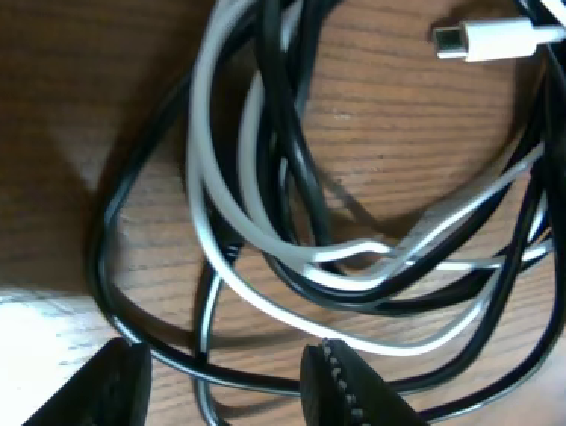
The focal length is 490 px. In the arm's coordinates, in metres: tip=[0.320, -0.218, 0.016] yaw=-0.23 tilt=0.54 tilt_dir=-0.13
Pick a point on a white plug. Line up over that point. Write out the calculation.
White plug: pixel (503, 38)
Spot straight below the gripper: (168, 298)
Error right in the picture ≈ 0.087 m
Error up in the picture ≈ 0.057 m
Picture right, in the arm's axes = (cos(yaw), sin(yaw)) = (cos(-0.23), sin(-0.23)) = (0.974, -0.228)
Picture up, in the arm's axes = (-sin(yaw), cos(yaw)) = (0.228, 0.974)
Move = error right × picture right + error up × picture up = 0.087 × (0.974, -0.228) + 0.057 × (0.228, 0.974) = (0.098, 0.036) m
New position = tip + move = (0.320, -0.218) + (0.098, 0.036) = (0.418, -0.182) m
Distance to move = √(0.098² + 0.036²) = 0.104 m
Already lined up (within 0.02 m)? 0.104 ≥ 0.02, so no
